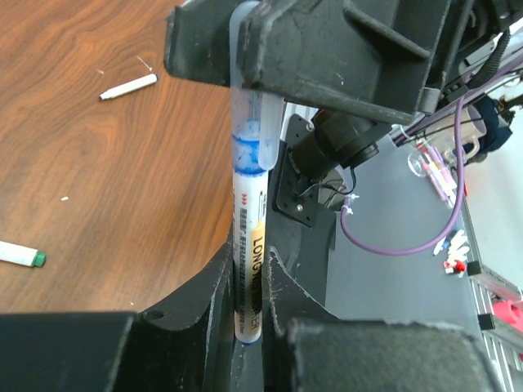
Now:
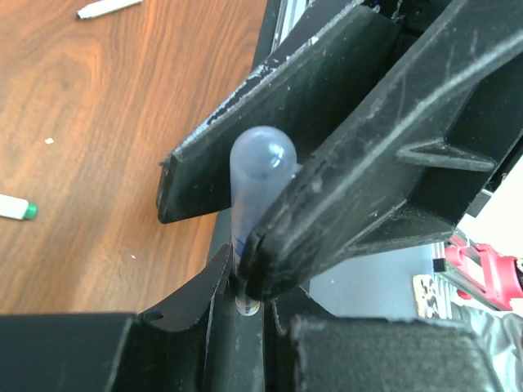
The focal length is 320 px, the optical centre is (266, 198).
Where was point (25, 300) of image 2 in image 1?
hidden
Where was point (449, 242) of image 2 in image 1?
[497, 296]
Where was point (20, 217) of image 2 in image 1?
[30, 264]
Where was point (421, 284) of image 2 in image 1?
hidden
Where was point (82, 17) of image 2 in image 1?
[103, 98]
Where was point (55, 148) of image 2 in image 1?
[69, 204]
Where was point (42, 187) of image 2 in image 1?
[54, 238]
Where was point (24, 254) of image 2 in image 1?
[30, 298]
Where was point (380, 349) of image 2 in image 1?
on the gripper
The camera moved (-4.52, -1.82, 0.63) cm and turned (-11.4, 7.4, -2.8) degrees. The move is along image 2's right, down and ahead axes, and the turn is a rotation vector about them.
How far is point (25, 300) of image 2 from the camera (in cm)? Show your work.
In image 1: hidden, so can't triangulate
Estimated depth ≈ 21.1 cm
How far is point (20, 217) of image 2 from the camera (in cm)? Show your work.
In image 1: (30, 264)
Lens distortion: small
Without the rotation = (30, 264) rotated by (11.4, -7.4, 2.8) degrees = (-37, 189)
Shift in x = -37 - 20 = -57 px
Pixels from centre = -37 - 266 = -303 px
Depth = (focal length × move right - pixels from centre × move ahead) / shift = (320 × (-4.52) - (-303) × 0.63) / (-57) = (-1446.4 - (-190.89)) / (-57) = -1255.51 / (-57) = 22.0 cm
